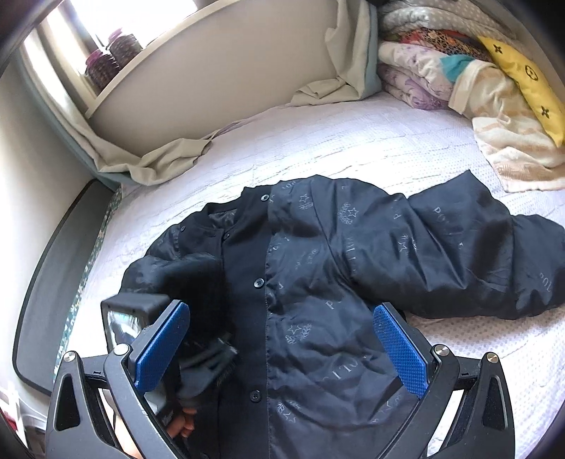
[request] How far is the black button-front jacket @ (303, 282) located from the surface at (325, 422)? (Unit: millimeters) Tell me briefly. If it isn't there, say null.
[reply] Around 162 millimetres, point to point.
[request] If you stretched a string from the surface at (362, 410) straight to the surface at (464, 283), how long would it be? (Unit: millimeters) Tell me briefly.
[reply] Best guess: 147 millimetres.
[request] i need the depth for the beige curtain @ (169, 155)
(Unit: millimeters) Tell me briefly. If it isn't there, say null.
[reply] It's roughly 752 millimetres from the lens.
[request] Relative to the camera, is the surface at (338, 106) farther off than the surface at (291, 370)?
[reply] Yes.
